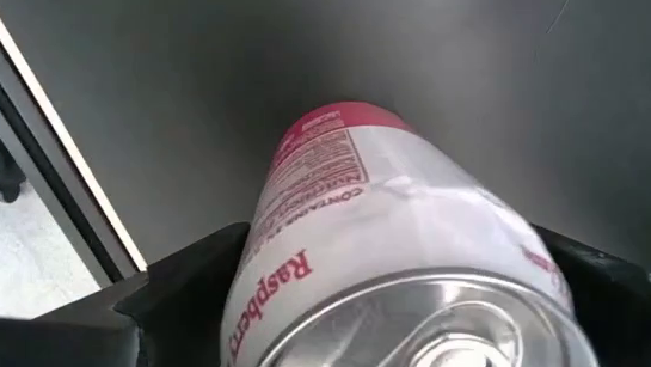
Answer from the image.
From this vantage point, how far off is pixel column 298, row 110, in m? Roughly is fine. Roughly 0.17 m
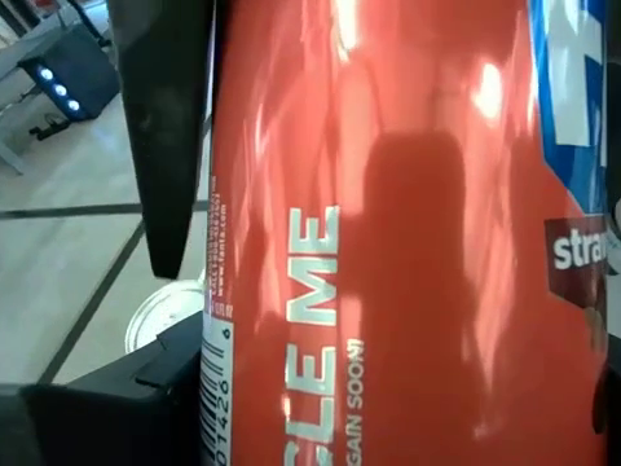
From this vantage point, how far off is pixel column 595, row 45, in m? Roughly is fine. Roughly 0.06 m
